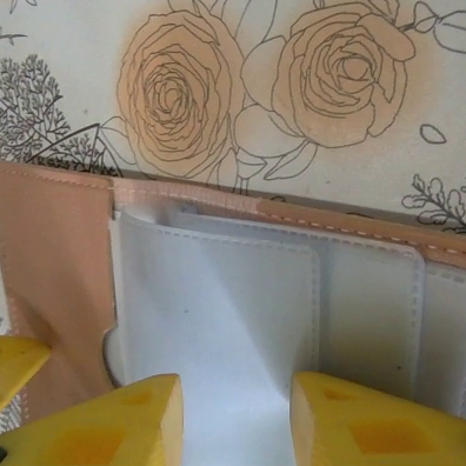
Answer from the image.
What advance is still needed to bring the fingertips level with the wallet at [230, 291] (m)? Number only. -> 0.019
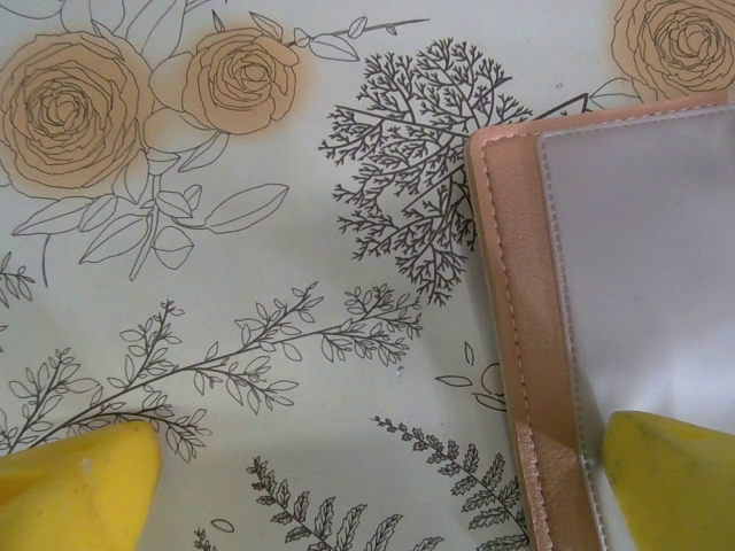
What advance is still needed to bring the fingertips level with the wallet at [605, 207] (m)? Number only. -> 0.024
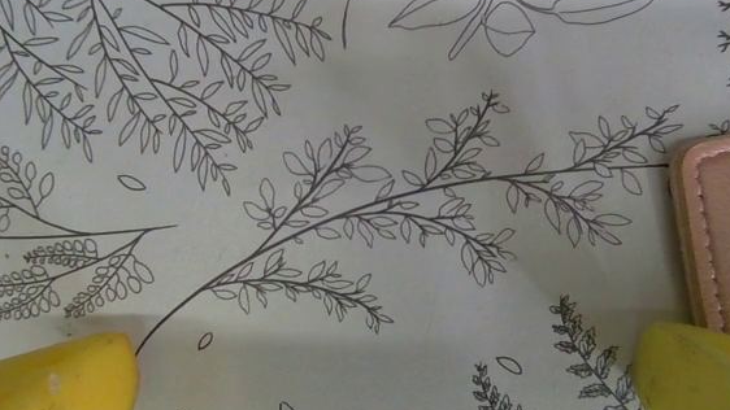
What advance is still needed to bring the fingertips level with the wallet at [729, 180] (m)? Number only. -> 0.009
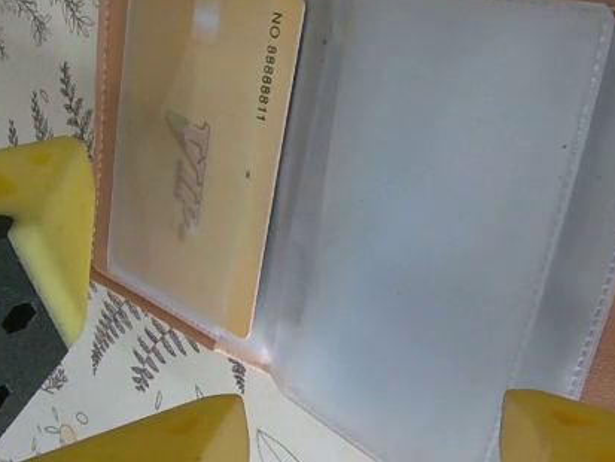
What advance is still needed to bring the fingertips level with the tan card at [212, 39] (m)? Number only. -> 0.073
